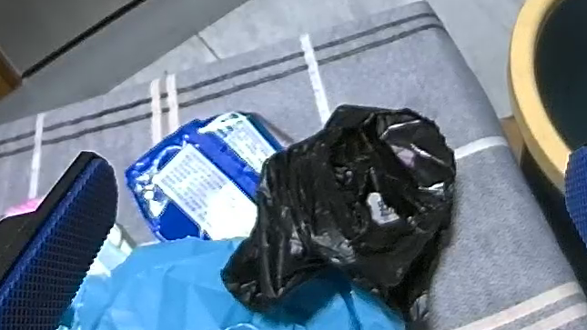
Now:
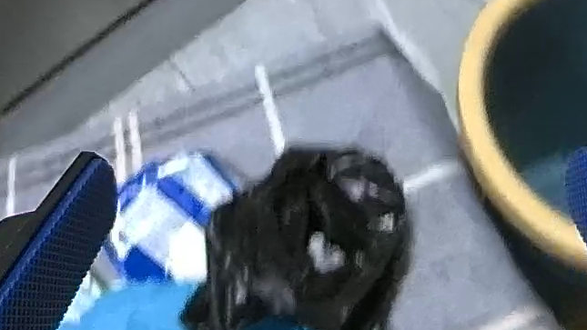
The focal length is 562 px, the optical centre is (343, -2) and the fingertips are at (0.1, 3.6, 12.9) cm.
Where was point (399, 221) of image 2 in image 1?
[449, 188]
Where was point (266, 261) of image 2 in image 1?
[323, 215]
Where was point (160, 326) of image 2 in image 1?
[199, 283]
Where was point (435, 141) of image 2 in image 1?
[479, 116]
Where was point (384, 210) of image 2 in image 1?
[436, 175]
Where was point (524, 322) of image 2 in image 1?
[565, 298]
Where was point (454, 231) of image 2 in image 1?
[499, 203]
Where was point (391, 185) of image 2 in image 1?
[444, 149]
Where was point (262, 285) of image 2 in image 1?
[320, 238]
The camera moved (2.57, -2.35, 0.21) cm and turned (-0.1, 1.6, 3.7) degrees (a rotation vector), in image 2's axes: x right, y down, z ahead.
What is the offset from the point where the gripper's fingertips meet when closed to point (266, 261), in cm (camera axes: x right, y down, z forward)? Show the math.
In image 1: (323, 215)
Lens distortion: too large to triangulate
Depth ≈ 22.9 cm
Right of the camera ≈ -3.4 cm
Down from the camera ≈ 11.8 cm
Offset = (right, down, depth) - fingertips = (-3.4, 11.8, 22.9) - (0.1, 3.6, 12.9) = (-3.5, 8.2, 10.0) cm
Between the fingers? no
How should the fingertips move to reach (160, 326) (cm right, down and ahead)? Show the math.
In image 1: (199, 283)
Lens distortion: too large to triangulate
Depth ≈ 25.2 cm
Right of the camera ≈ -9.8 cm
Down from the camera ≈ 17.6 cm
Offset = (right, down, depth) - fingertips = (-9.8, 17.6, 25.2) - (0.1, 3.6, 12.9) = (-9.9, 14.0, 12.3) cm
Between the fingers? no
